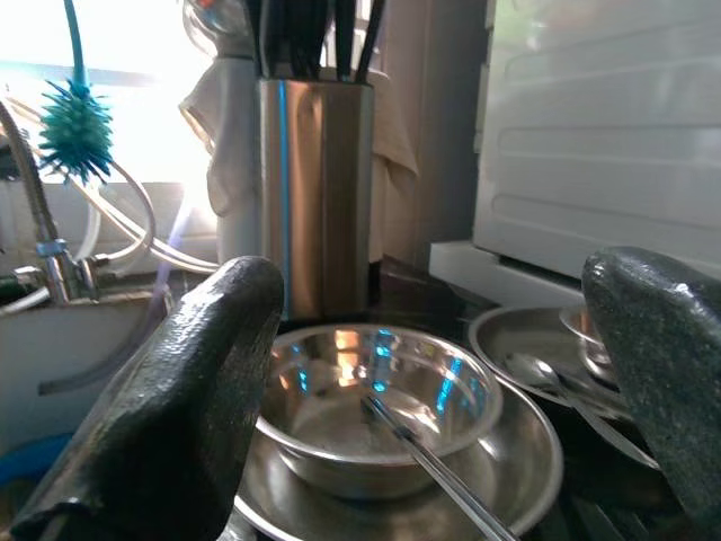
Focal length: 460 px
Operator: Give me the range from the camera to the spot at pixel (304, 395). Measure in cm.
Robot: approximately 26.4 centimeters
Operator: What's the distance from my viewpoint to the spot at pixel (649, 429), in cm?
Robot: approximately 8.1 centimeters
Operator: Judging by depth only, is the spot at pixel (681, 443) nearer to the viewer than the spot at pixel (91, 178)? True or false?
Robot: true
Operator: what is distance of the spot at pixel (447, 480) to the camera
Measure in cm.
Robot: approximately 19.7 centimeters
Operator: Figure out the depth difference between the spot at pixel (559, 58) and the closer spot at pixel (590, 304)
Measure in cm.
Robot: approximately 37.4 centimeters
